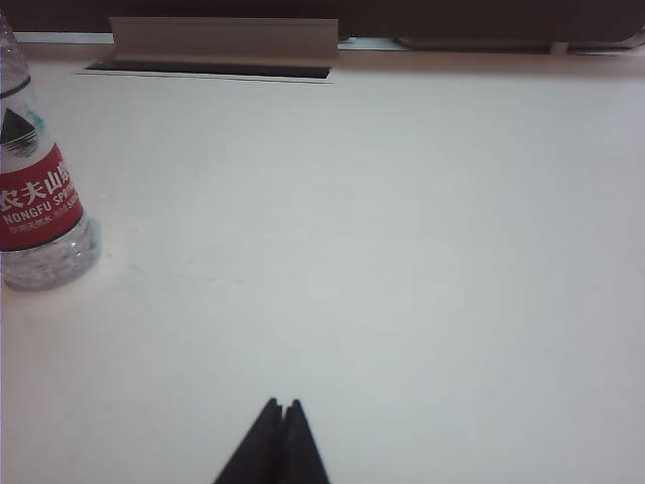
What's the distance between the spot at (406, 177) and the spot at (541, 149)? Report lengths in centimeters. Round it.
~14 cm

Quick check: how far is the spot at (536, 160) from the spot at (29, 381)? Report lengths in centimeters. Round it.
~42 cm

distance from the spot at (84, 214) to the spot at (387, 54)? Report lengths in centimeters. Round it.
~55 cm

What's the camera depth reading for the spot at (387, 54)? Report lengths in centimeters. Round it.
~71 cm

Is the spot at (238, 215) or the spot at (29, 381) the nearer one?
The spot at (29, 381)

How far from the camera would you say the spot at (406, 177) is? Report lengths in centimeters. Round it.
~41 cm

